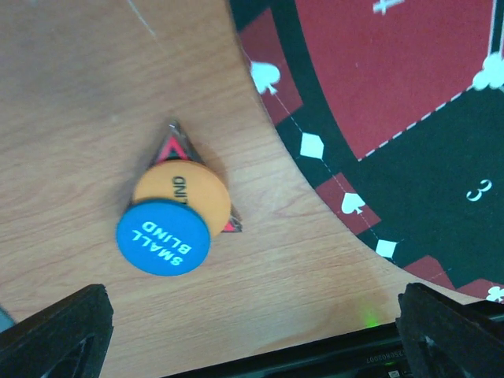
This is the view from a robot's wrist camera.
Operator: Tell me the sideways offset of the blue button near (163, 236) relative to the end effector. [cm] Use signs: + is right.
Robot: -4.6
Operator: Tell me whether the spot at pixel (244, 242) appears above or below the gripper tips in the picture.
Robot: above
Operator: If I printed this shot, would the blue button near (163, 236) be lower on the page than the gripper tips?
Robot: no
